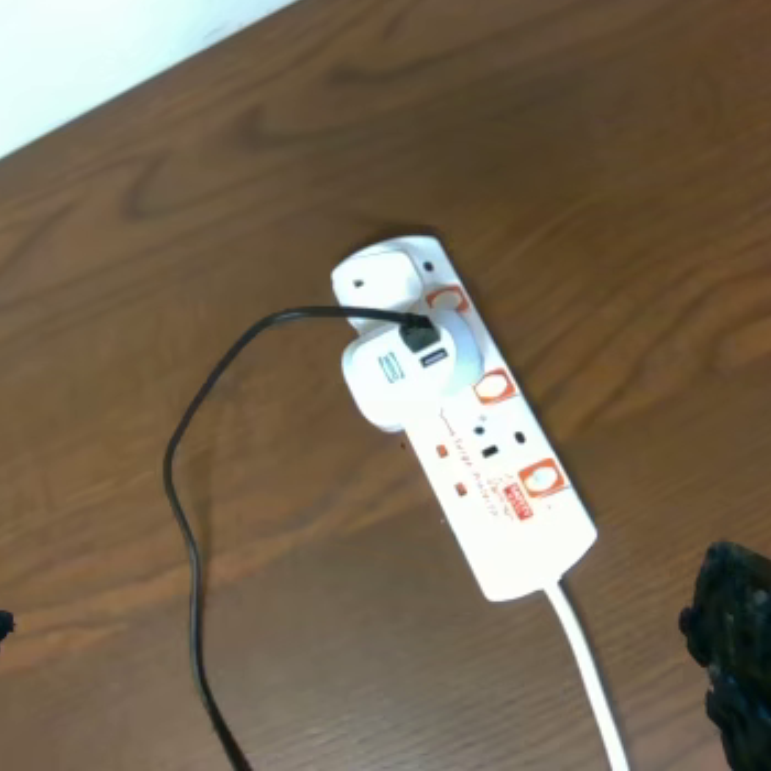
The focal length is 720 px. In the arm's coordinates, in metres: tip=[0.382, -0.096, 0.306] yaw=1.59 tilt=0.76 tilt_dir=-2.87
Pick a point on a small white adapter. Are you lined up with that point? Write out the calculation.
Small white adapter: pixel (432, 384)
Going straight down, the gripper lands at: (440, 603)
Offset right in the image ≈ 0.005 m
Offset up in the image ≈ 0.107 m
Image right, in the arm's axes = (cos(yaw), sin(yaw)) = (cos(1.59), sin(1.59)) = (-0.019, 1.000)
Image up, in the arm's axes = (-sin(yaw), cos(yaw)) = (-1.000, -0.019)
Move = offset right × image right + offset up × image up = 0.005 × (-0.019, 1.000) + 0.107 × (-1.000, -0.019) = (-0.107, 0.003) m
Target = tip + move = (0.382, -0.096) + (-0.107, 0.003) = (0.275, -0.093) m
Distance to move = √((-0.107)² + 0.003²) = 0.107 m
Lined up (within 0.02 m)? 0.107 ≥ 0.02, so no
